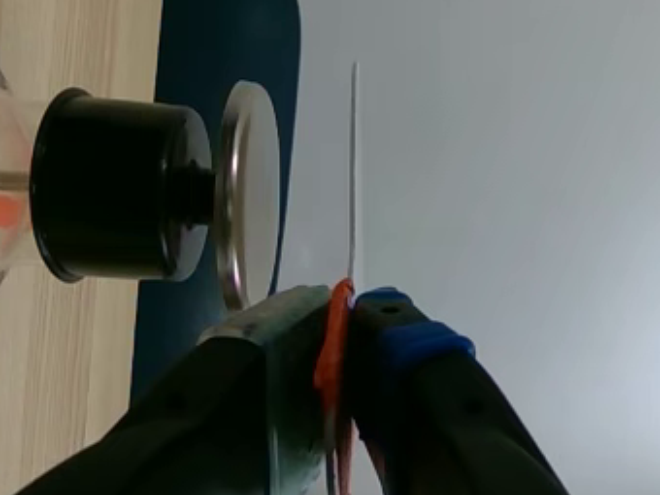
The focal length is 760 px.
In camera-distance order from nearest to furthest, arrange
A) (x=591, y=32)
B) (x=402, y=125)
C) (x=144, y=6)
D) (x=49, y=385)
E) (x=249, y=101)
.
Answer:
1. (x=249, y=101)
2. (x=49, y=385)
3. (x=144, y=6)
4. (x=591, y=32)
5. (x=402, y=125)

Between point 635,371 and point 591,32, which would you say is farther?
point 635,371

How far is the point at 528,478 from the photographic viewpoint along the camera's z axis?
7.4 cm

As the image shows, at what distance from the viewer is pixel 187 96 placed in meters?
0.611

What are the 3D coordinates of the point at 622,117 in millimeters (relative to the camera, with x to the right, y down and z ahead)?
(432, -193, 1097)

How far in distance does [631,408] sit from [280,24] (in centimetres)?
140.4

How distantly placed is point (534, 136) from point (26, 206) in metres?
1.077

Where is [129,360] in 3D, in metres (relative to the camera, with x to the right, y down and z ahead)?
(-0.135, 0.077, 0.532)

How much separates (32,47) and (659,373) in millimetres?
1509

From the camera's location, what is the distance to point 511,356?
62.84 inches

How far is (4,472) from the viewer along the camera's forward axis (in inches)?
14.82

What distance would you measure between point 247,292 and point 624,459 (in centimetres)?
197.9

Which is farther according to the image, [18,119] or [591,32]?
[591,32]

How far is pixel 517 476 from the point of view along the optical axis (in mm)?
75

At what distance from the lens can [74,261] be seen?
0.155 m

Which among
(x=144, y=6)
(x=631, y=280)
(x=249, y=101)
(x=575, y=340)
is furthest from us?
(x=575, y=340)

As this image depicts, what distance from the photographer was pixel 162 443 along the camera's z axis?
0.082 m

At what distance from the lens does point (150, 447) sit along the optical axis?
81 mm

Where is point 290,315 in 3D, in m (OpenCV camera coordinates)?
(-0.006, 0.010, 0.116)

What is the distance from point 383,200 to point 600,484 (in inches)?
48.90

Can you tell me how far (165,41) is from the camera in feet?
1.994

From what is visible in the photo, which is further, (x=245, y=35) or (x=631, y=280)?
(x=631, y=280)

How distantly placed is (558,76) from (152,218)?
1.013m
